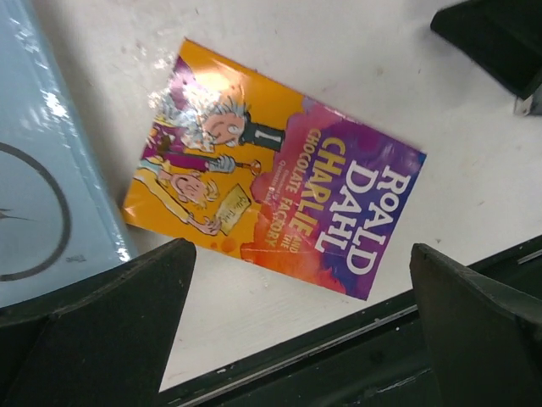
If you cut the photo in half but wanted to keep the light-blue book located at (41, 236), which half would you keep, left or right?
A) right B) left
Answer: B
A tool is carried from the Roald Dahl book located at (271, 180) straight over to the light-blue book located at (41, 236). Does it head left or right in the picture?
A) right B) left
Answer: B
